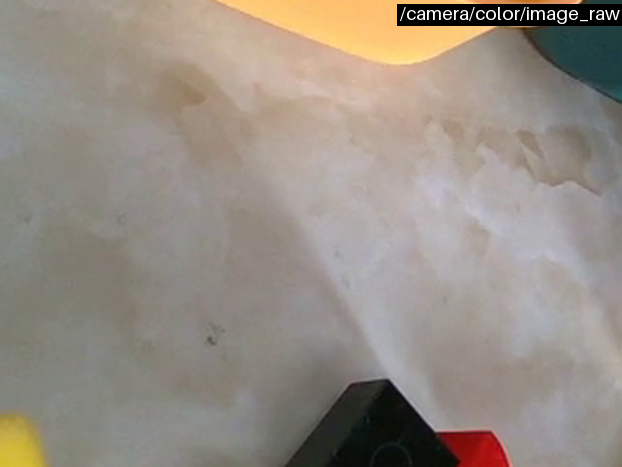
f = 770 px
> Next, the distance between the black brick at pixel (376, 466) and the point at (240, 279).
Somewhere around 2.4 in.
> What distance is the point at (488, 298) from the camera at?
Looks like 10.0 in.
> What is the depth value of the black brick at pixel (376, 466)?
Close to 7.6 in.
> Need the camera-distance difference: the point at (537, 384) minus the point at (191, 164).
Looks like 1.7 in.
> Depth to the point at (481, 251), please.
I'd estimate 10.1 in.
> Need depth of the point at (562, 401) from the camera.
Roughly 10.2 in.
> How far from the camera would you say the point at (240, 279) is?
Maybe 8.4 in.
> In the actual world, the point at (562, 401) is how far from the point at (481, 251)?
Approximately 2.4 in.
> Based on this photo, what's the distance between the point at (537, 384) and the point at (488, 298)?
Approximately 1.3 in.
